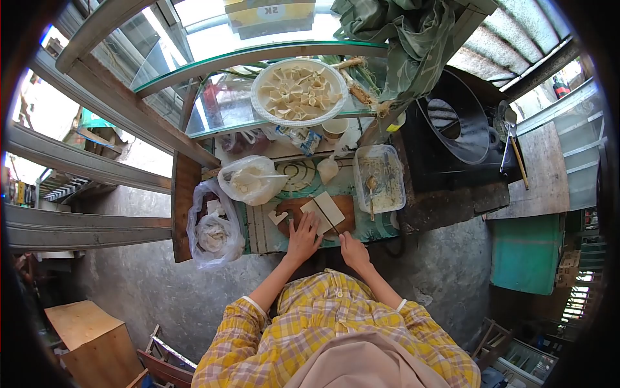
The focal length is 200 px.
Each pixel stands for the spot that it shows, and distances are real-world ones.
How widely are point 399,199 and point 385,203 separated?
0.184 ft

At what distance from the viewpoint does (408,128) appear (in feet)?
1.982

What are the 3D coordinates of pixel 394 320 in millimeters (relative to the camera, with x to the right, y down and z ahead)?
(136, 211, 252)

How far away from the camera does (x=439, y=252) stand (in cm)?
142.5

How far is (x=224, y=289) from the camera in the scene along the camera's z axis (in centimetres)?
125.0

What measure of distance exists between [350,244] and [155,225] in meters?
0.529

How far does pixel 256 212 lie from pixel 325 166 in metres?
0.252

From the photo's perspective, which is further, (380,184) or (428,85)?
(380,184)

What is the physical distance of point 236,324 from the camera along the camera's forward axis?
11.04 inches

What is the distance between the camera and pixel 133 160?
4.233ft

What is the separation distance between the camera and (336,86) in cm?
40.8

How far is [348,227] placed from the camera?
583 mm

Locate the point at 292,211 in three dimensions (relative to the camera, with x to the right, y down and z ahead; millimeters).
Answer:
(-53, 60, 582)

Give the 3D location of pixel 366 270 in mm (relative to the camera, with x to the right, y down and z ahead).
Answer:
(141, 198, 455)

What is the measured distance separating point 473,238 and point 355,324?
6.695 feet

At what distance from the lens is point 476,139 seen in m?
0.532

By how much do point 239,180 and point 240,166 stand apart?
2.25 inches

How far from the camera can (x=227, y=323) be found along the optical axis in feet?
0.908

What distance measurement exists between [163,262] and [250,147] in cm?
144.1
